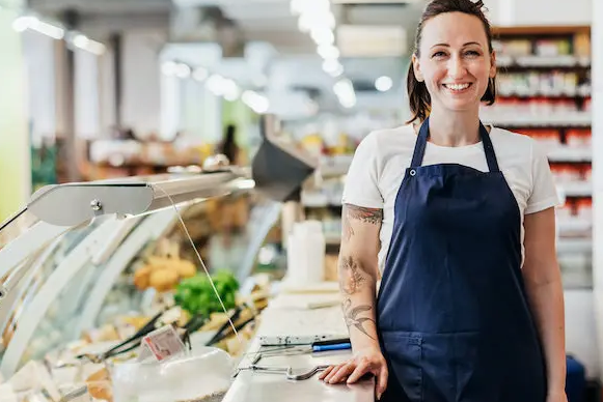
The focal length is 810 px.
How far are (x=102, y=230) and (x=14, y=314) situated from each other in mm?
415

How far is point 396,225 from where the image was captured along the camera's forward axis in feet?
6.65

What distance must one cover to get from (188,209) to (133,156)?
21.9 feet

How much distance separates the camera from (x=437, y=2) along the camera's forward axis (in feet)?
6.65

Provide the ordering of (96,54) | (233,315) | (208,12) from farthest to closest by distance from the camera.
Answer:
1. (96,54)
2. (208,12)
3. (233,315)

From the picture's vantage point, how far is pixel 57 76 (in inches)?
563

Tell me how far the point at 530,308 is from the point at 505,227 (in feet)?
0.92

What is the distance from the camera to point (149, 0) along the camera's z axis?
12.7 m

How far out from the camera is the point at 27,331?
2.73 m

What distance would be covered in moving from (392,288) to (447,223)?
8.8 inches

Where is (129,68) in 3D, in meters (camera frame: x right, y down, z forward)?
(-3.47, -2.66, 16.53)

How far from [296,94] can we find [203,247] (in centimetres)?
1826

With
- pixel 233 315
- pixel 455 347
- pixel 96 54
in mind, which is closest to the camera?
pixel 455 347

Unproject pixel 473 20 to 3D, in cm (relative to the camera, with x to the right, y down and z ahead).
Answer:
(42, -45, 200)

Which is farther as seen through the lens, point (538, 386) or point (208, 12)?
point (208, 12)

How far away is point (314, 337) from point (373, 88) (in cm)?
2155

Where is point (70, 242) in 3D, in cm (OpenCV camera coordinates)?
(-96, 18, 341)

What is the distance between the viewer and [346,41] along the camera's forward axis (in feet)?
41.3

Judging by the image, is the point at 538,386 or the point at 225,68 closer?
the point at 538,386

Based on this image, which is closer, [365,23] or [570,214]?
[570,214]

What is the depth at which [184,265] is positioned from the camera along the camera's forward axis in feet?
12.6

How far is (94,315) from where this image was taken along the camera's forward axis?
327 cm

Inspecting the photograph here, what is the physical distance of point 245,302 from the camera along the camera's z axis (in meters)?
3.38
